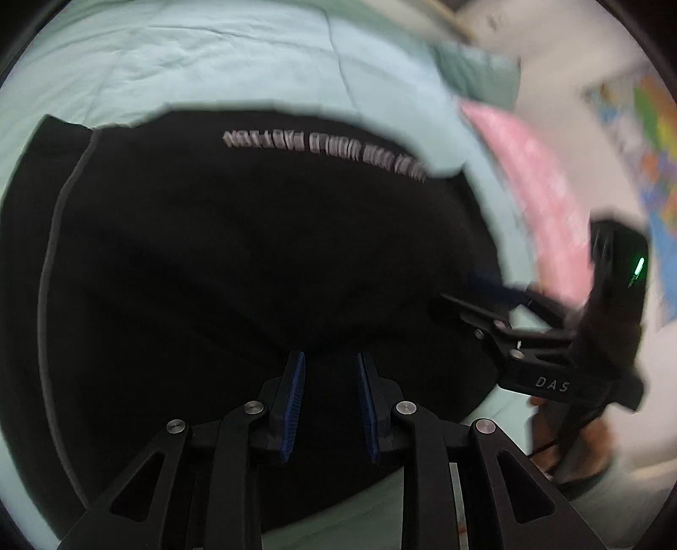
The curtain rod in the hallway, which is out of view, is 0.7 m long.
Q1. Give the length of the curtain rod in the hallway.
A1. 0.7 m

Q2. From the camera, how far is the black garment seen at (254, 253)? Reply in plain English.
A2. The black garment seen at (254, 253) sits about 7.8 in away.

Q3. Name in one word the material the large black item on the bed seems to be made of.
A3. fabric

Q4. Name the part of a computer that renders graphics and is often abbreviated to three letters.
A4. the GPU

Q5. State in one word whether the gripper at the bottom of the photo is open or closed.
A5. open

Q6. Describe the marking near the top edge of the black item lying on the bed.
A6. a line of pale lettering

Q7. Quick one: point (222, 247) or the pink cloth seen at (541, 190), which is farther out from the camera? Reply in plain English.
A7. The pink cloth seen at (541, 190) is the farther one.

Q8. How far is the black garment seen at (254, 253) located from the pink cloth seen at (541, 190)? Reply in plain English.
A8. ~28.3 in

